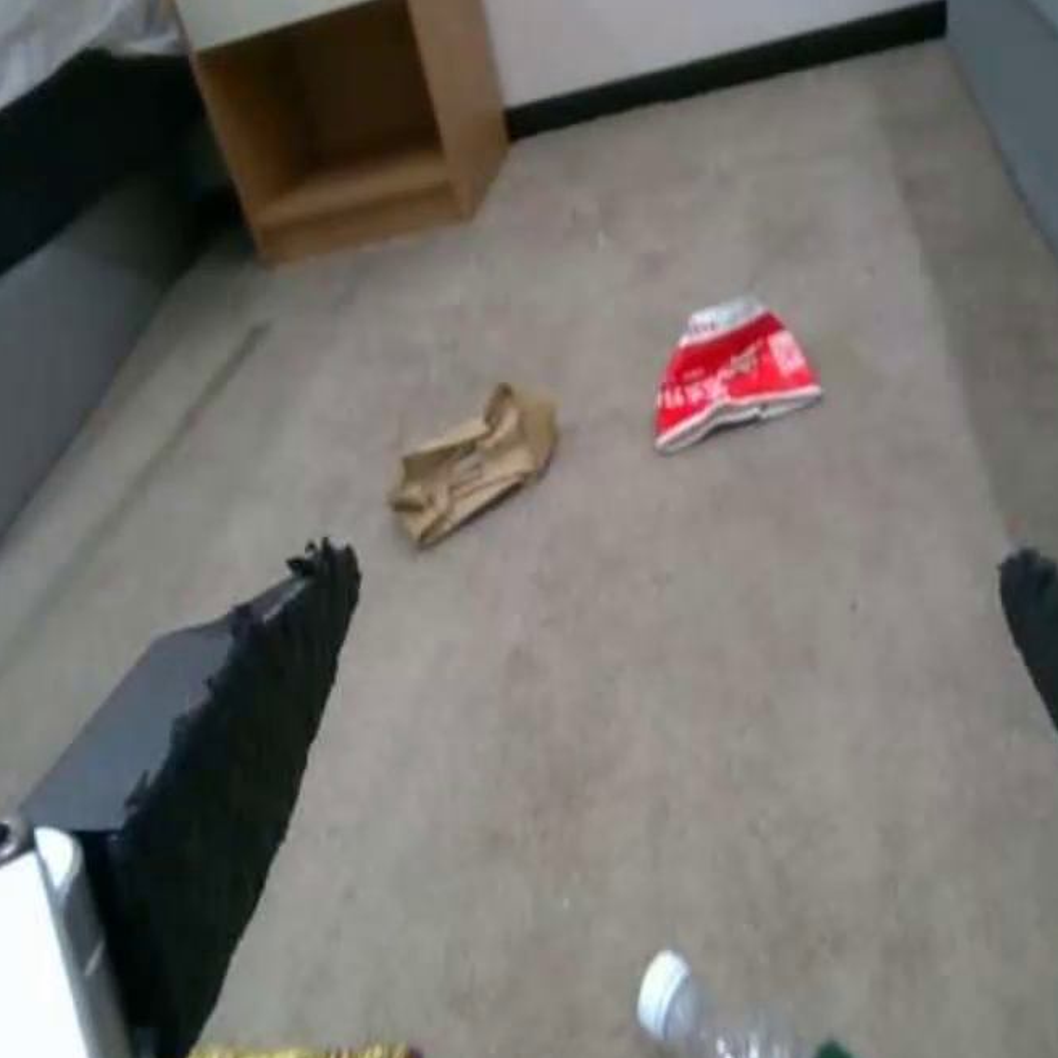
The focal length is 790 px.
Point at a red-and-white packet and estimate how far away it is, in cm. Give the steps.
Position in the image: (741, 368)
Edge pixels: (658, 390), (797, 343)
Size in pixels = √((797 − 658)² + (390 − 343)²) = 147 px
True size ≈ 14.6 cm
Depth = focal length × true size ÷ size in pixels = 790 × 14.6 ÷ 147 = 78.5 cm
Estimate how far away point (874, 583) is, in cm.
60.7
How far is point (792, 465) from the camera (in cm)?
72.1
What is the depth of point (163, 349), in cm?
126.0
